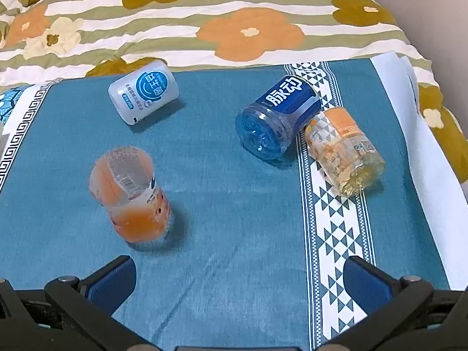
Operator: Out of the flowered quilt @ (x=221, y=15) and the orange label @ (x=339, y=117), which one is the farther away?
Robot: the flowered quilt
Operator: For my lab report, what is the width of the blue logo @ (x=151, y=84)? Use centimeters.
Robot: 3.9 cm
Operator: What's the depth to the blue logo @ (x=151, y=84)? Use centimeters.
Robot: 37.3 cm
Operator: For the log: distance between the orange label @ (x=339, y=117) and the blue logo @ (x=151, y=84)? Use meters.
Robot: 0.223 m
